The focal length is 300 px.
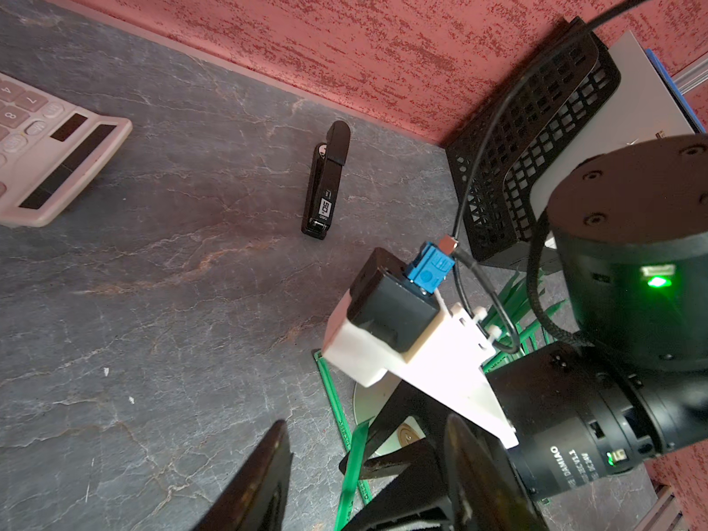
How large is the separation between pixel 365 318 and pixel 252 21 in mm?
458

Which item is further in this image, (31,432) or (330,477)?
(330,477)

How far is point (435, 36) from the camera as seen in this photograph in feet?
1.47

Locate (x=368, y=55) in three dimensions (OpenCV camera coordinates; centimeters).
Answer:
(2.4, -30.9, 46.7)

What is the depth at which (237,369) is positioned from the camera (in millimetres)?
292

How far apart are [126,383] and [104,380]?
0.01 m

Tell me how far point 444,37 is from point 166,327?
522 mm

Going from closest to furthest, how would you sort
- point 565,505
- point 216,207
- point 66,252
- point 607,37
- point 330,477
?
point 66,252 → point 330,477 → point 216,207 → point 565,505 → point 607,37

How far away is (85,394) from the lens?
237 millimetres

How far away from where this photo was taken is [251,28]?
1.357 feet

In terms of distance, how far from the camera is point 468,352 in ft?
0.41

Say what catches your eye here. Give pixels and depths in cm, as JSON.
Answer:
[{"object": "calculator", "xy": [14, 147], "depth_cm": 24.9}, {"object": "stapler", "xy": [327, 184], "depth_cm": 37.7}]

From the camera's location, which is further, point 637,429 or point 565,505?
point 565,505

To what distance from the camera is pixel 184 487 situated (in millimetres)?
244

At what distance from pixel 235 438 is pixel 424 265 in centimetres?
24.9

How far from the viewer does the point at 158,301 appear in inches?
11.08

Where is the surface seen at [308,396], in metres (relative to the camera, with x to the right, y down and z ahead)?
(-0.046, 0.128, 0.315)

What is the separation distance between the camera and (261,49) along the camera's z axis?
1.442 feet
